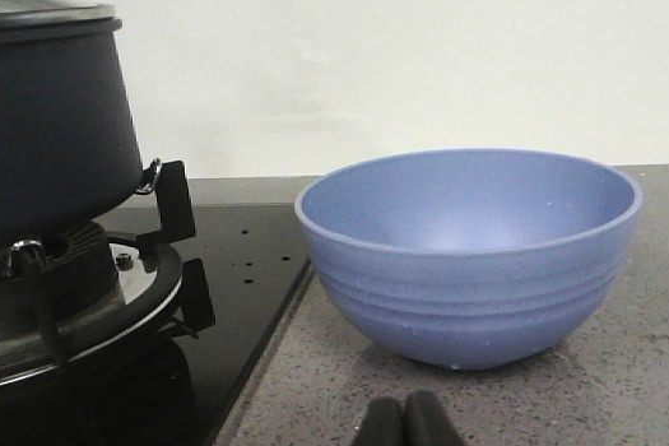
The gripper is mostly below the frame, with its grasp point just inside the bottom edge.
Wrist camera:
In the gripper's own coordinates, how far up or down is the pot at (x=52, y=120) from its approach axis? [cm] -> up by 3.7
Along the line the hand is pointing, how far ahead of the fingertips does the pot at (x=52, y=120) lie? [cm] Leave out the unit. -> 17.5
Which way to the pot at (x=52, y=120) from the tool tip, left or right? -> left
